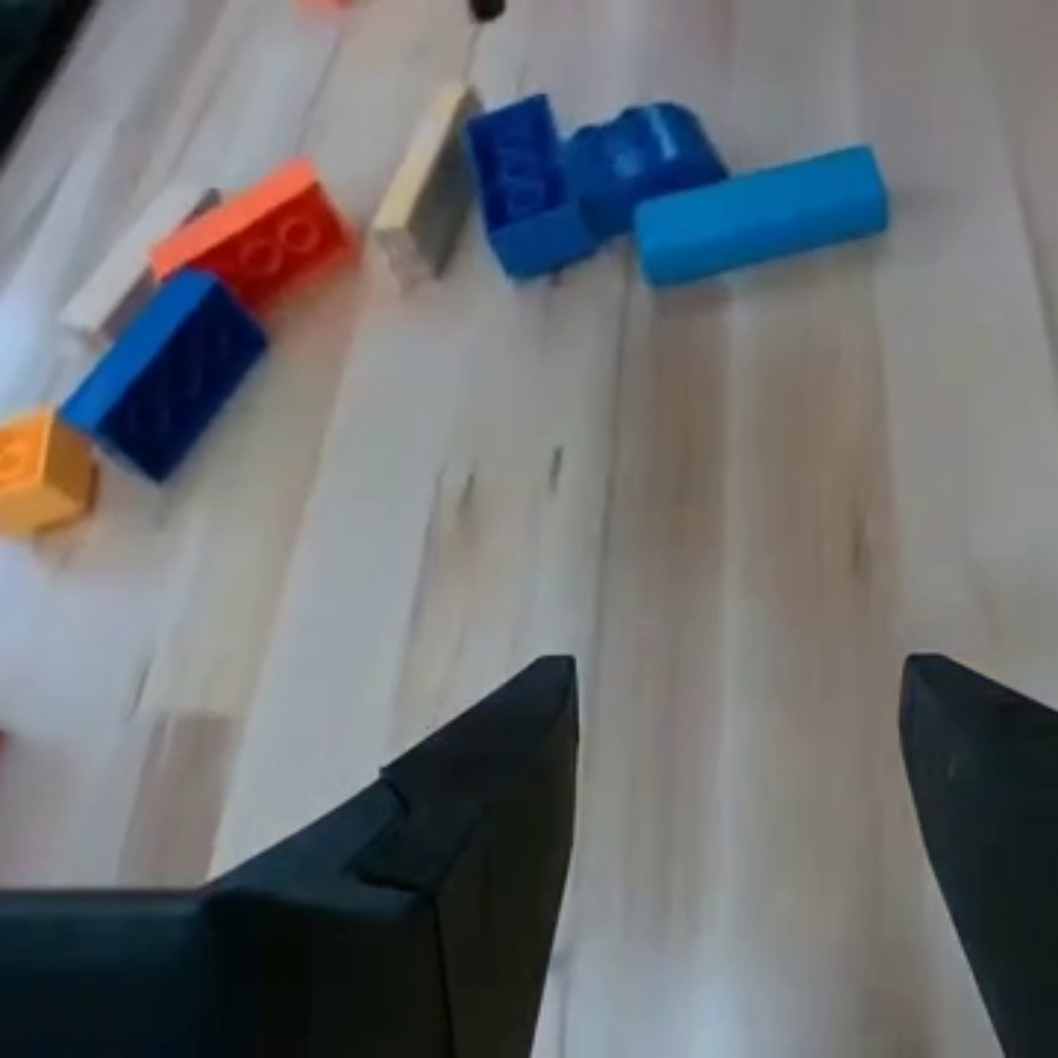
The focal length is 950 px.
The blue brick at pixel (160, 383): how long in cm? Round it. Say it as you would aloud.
six centimetres

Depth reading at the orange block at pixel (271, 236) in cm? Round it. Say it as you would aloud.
thirty-three centimetres

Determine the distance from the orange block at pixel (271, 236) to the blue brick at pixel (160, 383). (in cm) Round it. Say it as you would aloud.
seven centimetres

